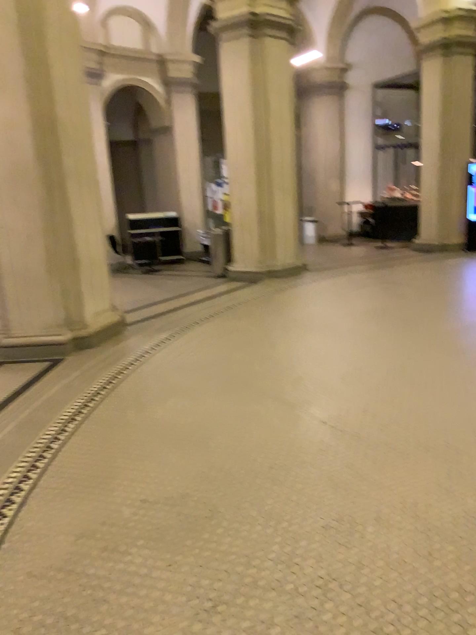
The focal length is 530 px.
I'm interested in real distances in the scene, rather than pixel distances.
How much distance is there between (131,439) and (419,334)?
113 inches

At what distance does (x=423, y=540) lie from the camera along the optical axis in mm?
2248

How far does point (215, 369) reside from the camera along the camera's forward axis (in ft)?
14.7

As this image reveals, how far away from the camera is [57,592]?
6.88 feet

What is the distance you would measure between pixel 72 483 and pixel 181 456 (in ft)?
2.04

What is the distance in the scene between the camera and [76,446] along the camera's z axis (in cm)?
331

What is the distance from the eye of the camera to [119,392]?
415 cm

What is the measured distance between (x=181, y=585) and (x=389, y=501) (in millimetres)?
1070

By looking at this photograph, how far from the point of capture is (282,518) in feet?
8.09

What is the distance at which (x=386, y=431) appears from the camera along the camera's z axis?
10.7 ft

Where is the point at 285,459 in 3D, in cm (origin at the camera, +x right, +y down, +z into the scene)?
(28, 85, 300)

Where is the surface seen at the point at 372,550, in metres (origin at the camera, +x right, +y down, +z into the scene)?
(0.57, 1.01, 2.21)

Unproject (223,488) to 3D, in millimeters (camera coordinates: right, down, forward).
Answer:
(-72, 930, 2748)

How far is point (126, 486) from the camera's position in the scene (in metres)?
2.83

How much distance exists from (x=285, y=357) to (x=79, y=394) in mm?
1739

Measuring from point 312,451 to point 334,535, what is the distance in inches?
30.0

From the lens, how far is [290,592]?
6.70ft

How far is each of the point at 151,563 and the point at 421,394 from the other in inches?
92.1
